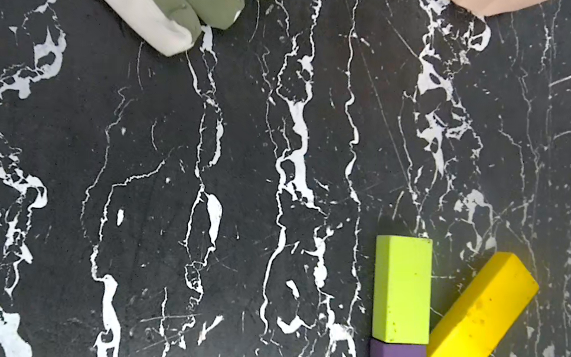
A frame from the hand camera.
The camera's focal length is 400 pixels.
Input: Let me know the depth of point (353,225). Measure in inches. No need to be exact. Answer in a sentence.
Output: Looking through the camera, point (353,225) is about 10 inches away.
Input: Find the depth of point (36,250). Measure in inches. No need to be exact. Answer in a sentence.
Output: The distance between the camera and point (36,250) comes out to 8 inches.
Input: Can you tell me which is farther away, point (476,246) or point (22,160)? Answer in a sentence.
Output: Measured from the camera, the farther of point (476,246) and point (22,160) is point (476,246).
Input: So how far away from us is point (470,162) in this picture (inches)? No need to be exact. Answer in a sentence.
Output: The camera is separated from point (470,162) by 12 inches.
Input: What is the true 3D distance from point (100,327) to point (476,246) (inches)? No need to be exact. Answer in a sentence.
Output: The distance of point (100,327) from point (476,246) is about 10 inches.
